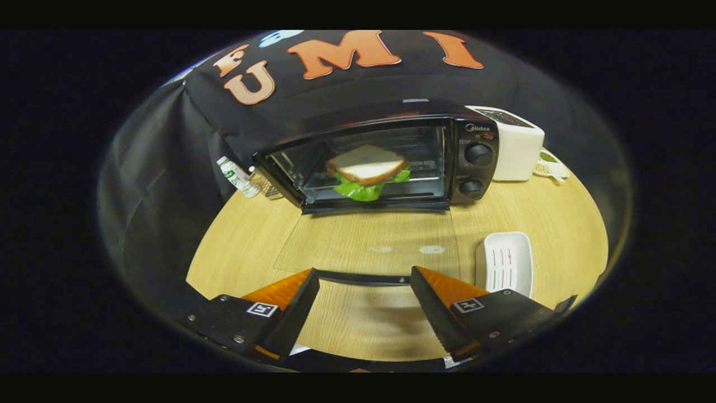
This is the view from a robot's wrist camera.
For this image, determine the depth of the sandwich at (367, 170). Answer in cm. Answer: ~27.6 centimeters
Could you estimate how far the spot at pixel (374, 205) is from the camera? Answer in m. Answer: ~0.340 meters
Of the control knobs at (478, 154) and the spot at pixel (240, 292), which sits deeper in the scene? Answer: The spot at pixel (240, 292)
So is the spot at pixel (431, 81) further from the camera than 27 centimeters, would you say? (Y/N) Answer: Y
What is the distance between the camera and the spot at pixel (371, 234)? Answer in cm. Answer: ~32.6 centimeters
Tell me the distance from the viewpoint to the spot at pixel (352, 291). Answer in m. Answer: ~0.263 meters
